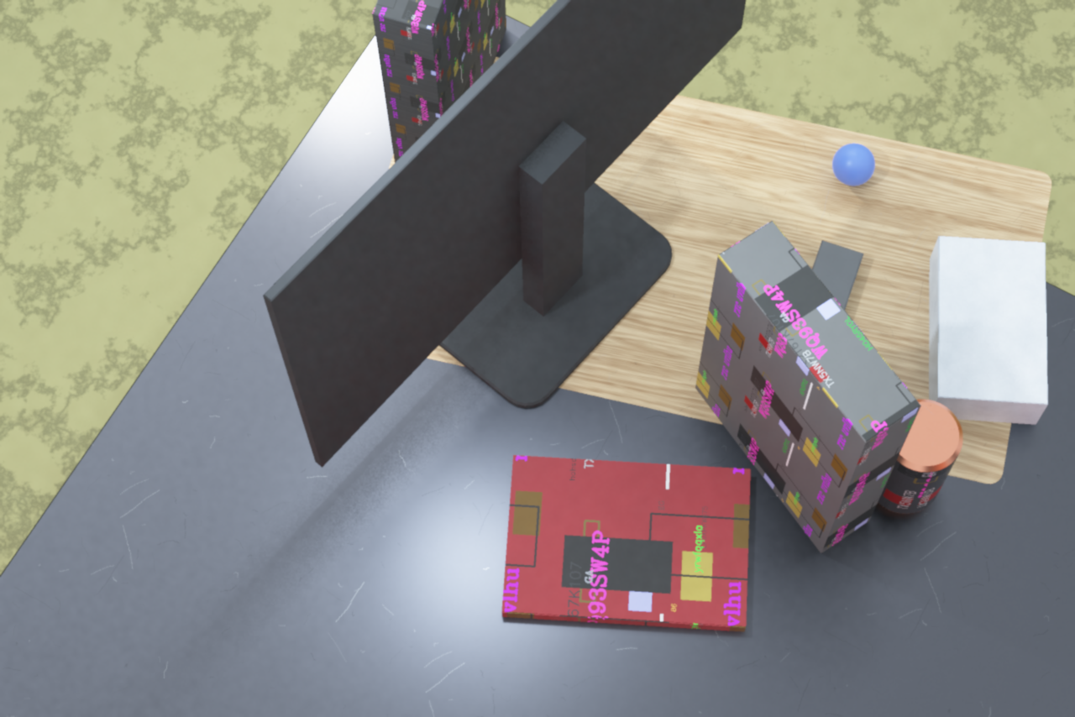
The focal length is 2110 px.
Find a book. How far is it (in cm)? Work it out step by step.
Position in the image: (627, 543)
Opposite edges: (508, 535), (747, 550)
Size in the image = sqrt((747 - 508)^2 + (550 - 535)^2) = 239 px
Physical size ≈ 21.2 cm
Depth = focal length * physical size / size in the image = 2110 * 21.2 / 239 = 187.2 cm
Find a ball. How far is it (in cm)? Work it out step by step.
Position in the image: (853, 164)
Opposite edges: (832, 164), (874, 164)
Size in the image = 874 - 832 = 42 px
Physical size ≈ 3.9 cm
Depth = focal length * physical size / size in the image = 2110 * 3.9 / 42 = 195.9 cm
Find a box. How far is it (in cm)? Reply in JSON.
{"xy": [432, 58], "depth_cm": 179.6}
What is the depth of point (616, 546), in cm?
186.5
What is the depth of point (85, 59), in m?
2.870
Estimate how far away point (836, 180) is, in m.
2.015
